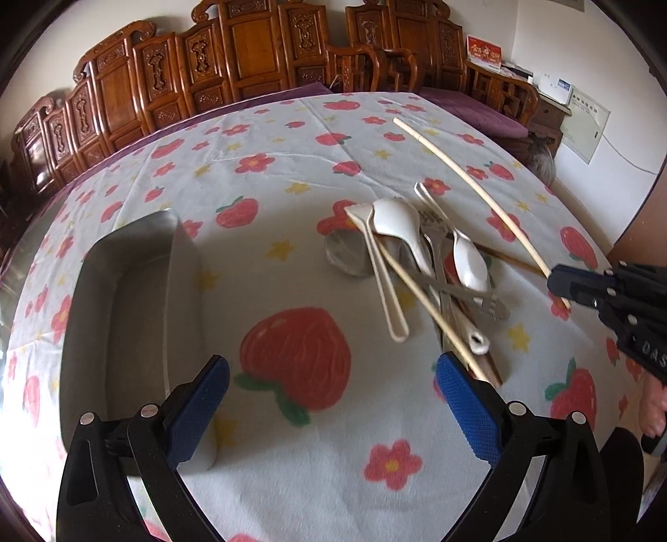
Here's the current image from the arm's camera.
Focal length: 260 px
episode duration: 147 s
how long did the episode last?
The episode lasted 147 s.
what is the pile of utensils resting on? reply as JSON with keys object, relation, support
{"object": "pile of utensils", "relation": "on", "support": "tablecloth-covered table"}
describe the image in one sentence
A gripper's two blue-padded fingers reach over a table with a strawberry-and-flower print cloth, holding a gray tray and a pile of spoons, forks and chopsticks, with carved wooden seating behind and another black gripper at the right.
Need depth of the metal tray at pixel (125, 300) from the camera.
Along the camera's viewing axis, the metal tray at pixel (125, 300) is 0.194 metres out.
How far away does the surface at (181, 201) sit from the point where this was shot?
The range from the camera to the surface at (181, 201) is 0.278 metres.
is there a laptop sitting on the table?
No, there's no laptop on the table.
